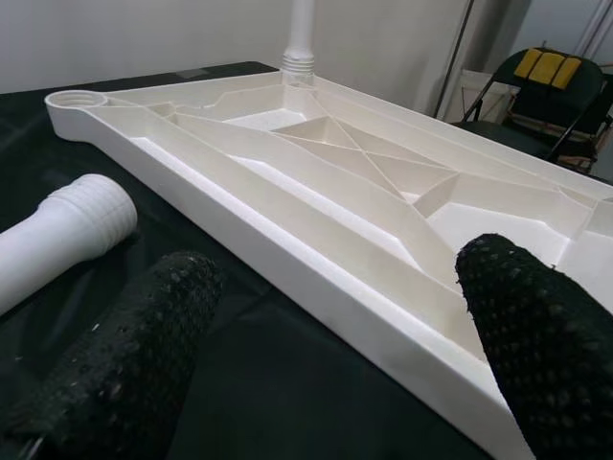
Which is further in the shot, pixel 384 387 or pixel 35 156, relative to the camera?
pixel 35 156

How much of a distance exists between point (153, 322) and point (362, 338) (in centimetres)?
17.0

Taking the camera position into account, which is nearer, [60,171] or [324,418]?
[324,418]

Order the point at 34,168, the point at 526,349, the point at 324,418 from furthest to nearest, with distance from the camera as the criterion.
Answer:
the point at 34,168 → the point at 324,418 → the point at 526,349

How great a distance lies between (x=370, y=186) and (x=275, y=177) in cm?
9.5

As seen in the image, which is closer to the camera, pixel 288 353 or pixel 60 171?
pixel 288 353

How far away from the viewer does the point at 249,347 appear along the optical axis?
0.22 meters

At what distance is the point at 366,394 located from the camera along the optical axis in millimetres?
208

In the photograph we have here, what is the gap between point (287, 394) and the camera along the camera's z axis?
0.20m

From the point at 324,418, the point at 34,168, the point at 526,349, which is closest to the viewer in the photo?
the point at 526,349

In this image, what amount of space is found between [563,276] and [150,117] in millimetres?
392

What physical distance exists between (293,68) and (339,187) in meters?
0.29

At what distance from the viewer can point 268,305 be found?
251mm

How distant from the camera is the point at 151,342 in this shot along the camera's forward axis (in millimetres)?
64

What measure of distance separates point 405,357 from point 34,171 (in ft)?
1.11

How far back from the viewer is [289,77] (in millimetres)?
553

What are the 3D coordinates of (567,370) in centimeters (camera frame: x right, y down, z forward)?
(4.2, 2.3, 6.2)

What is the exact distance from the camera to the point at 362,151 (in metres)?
0.37

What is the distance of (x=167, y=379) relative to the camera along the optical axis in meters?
0.07

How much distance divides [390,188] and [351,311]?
150mm

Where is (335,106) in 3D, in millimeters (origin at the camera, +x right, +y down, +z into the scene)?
(40, -177, 553)

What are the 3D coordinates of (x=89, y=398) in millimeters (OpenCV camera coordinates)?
(-30, 23, 53)

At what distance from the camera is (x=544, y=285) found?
7.1cm
